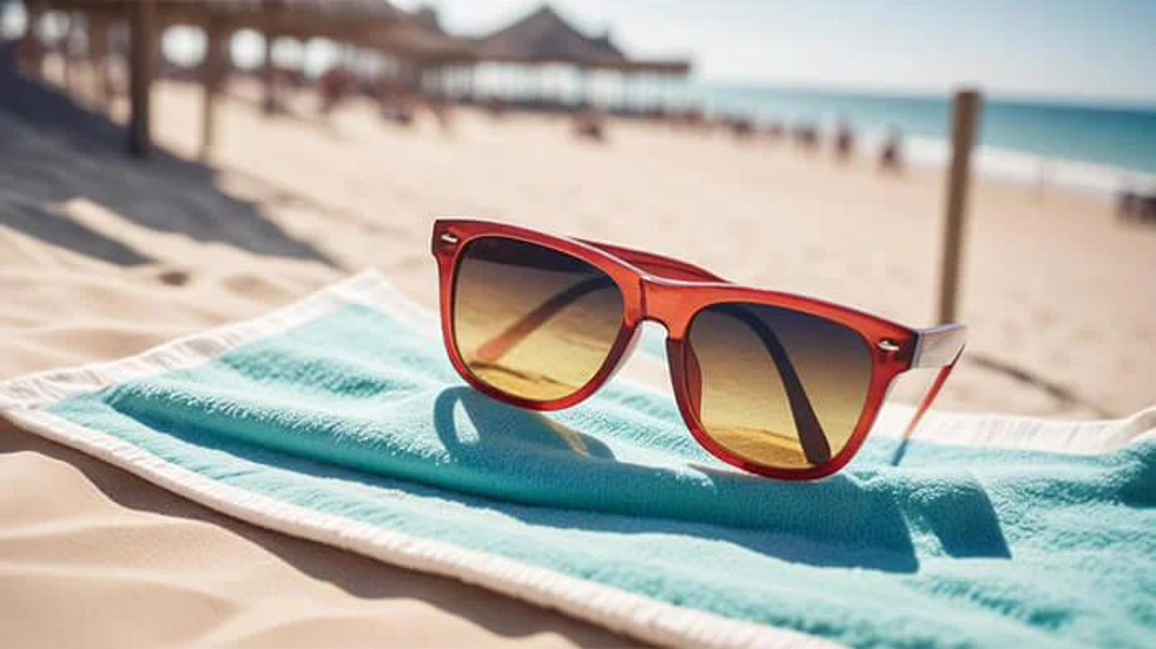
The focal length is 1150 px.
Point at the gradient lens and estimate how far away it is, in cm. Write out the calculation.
Pixel: (776, 382)
Endpoints: (686, 345), (859, 416)
Size in pixels = √((859 - 686)² + (416 - 345)²) = 187 px
Real size ≈ 5.2 cm
Distance = focal length · real size / size in pixels = 1150 · 5.2 / 187 = 32.0 cm
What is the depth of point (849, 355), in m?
0.311
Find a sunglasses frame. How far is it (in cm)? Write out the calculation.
Pixel: (676, 314)
Endpoints: (438, 270), (938, 388)
Size in pixels = √((938 - 438)² + (388 - 270)²) = 514 px
Real size ≈ 14.7 cm
Distance = focal length · real size / size in pixels = 1150 · 14.7 / 514 = 32.9 cm
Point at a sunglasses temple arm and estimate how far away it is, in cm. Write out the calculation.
Pixel: (933, 357)
Endpoints: (909, 438), (950, 324)
Size in pixels = √((950 - 909)² + (438 - 324)²) = 121 px
Real size ≈ 3.2 cm
Distance = focal length · real size / size in pixels = 1150 · 3.2 / 121 = 30.4 cm
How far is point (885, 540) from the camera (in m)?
0.293
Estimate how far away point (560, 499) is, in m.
0.304
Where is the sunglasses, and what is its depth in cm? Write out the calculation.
Pixel: (715, 344)
Endpoints: (443, 289), (928, 403)
Size in pixels = √((928 - 443)² + (403 - 289)²) = 498 px
Real size ≈ 14.3 cm
Distance = focal length · real size / size in pixels = 1150 · 14.3 / 498 = 33.0 cm
